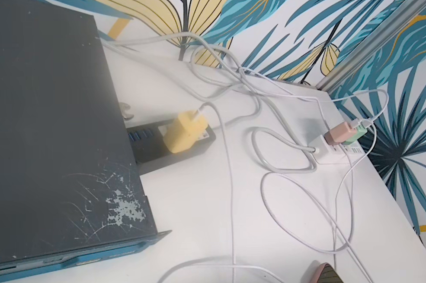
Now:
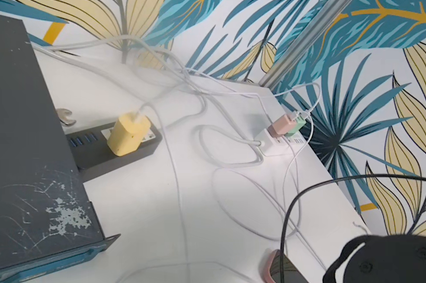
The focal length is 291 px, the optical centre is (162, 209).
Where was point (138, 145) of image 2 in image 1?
[192, 143]
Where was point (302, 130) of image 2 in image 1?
[361, 139]
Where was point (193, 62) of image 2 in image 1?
[249, 62]
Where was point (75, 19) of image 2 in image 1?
[140, 15]
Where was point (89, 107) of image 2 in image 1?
[146, 102]
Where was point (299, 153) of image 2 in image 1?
[356, 164]
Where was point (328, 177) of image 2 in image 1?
[385, 192]
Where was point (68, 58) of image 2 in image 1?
[129, 53]
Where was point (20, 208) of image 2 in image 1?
[84, 196]
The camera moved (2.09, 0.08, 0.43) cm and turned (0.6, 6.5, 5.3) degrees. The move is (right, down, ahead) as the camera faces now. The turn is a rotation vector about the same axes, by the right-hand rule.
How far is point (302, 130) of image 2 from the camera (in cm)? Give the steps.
Match in image 1: (361, 139)
Lens distortion: small, but non-square pixels can throw off triangulation
Depth by eye ≈ 87.5 cm
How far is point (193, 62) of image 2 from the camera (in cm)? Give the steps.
Match in image 1: (249, 62)
Lens distortion: small, but non-square pixels can throw off triangulation
Depth by eye ≈ 68.0 cm
